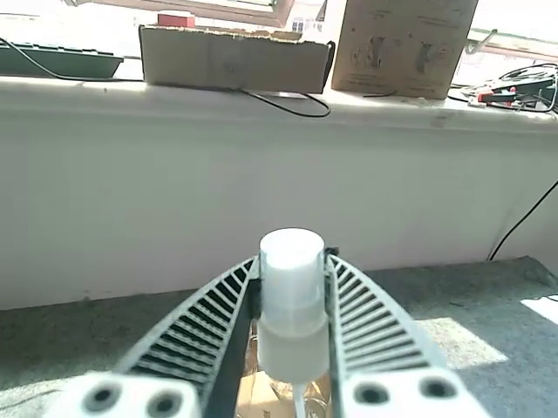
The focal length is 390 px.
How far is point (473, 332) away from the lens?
52.1 cm

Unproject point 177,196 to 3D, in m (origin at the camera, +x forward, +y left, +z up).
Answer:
(0.468, 0.120, 0.014)

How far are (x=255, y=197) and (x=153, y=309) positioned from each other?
18.9 cm

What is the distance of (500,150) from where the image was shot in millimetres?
599

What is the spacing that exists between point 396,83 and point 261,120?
0.214 metres

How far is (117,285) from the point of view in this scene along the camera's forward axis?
0.493 meters

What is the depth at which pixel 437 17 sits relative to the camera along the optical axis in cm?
49.6

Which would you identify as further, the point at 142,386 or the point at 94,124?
the point at 94,124

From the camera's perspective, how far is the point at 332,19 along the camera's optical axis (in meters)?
0.507

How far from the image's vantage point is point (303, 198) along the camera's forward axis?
0.527 meters

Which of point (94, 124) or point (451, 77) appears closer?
point (94, 124)

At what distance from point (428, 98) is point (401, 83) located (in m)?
0.049

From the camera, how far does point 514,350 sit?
0.498m

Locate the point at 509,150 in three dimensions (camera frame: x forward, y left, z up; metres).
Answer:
(0.605, -0.353, 0.089)

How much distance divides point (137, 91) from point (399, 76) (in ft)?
1.101

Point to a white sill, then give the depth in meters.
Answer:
(105,86), 0.367 meters

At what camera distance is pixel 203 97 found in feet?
1.298

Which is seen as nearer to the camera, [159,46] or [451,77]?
[159,46]
